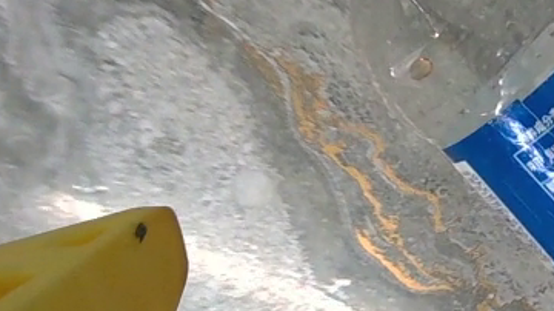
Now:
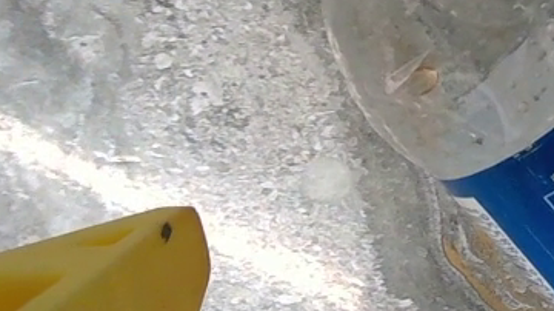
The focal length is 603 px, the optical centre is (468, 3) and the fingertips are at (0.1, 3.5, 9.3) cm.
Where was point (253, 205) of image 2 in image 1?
[198, 215]
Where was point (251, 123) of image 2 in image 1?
[187, 149]
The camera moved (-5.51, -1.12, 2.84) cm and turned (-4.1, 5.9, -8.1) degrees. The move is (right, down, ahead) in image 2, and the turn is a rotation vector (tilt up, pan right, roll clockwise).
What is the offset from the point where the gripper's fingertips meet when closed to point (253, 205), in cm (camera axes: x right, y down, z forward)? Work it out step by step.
Same point in image 1: (198, 215)
Lens distortion: small
Corrected for the turn = (198, 215) rotated by (4.1, -5.9, 8.1) degrees = (101, 132)
Shift in x = 101 - 253 = -152 px
Pixels from centre = 101 - 468 = -367 px
Depth = (focal length · move right - pixels from centre · move ahead) / shift = (603 · (-5.51) - (-367) · 2.84) / (-152) = (-3322.53 - (-1042.28)) / (-152) = -2280.25 / (-152) = 15.0 cm
Right of the camera = (x - centre x) · depth / focal length = (253 - 468) · 15.0 / 603 = -5.3 cm
Down from the camera = (y - centre y) · depth / focal length = (205 - 3) · 15.0 / 603 = 5.0 cm
Offset = (right, down, depth) - fingertips = (-5.3, 5.0, 15.0) - (0.1, 3.5, 9.3) = (-5.4, 1.5, 5.7) cm
Between the fingers? no
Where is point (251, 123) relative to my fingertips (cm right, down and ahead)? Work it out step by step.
Same point in image 1: (187, 149)
Lens distortion: small
Corrected for the turn = (187, 149) rotated by (4.1, -5.9, 8.1) degrees = (96, 64)
Shift in x = 96 - 251 = -155 px
Pixels from centre = 96 - 468 = -372 px
Depth = (focal length · move right - pixels from centre · move ahead) / shift = (603 · (-5.51) - (-372) · 2.84) / (-155) = (-3322.53 - (-1056.48)) / (-155) = -2266.05 / (-155) = 14.6 cm
Right of the camera = (x - centre x) · depth / focal length = (251 - 468) · 14.6 / 603 = -5.3 cm
Down from the camera = (y - centre y) · depth / focal length = (123 - 3) · 14.6 / 603 = 2.9 cm
Offset = (right, down, depth) - fingertips = (-5.3, 2.9, 14.6) - (0.1, 3.5, 9.3) = (-5.4, -0.6, 5.3) cm
Between the fingers? no
